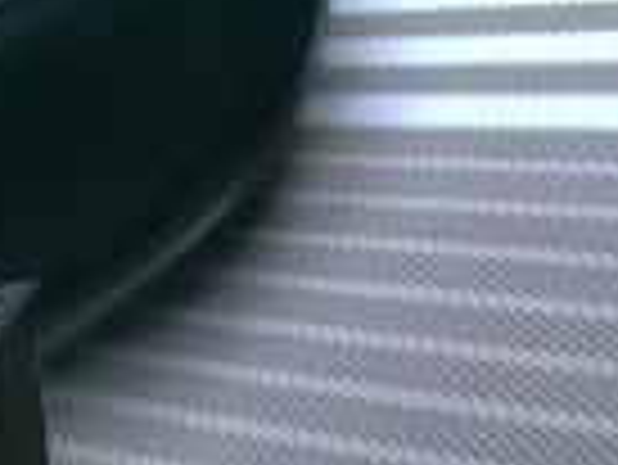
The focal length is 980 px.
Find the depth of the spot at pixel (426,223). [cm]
22.7
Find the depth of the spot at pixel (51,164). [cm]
27.6
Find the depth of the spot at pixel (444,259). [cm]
21.9
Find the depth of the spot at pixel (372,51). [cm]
27.4
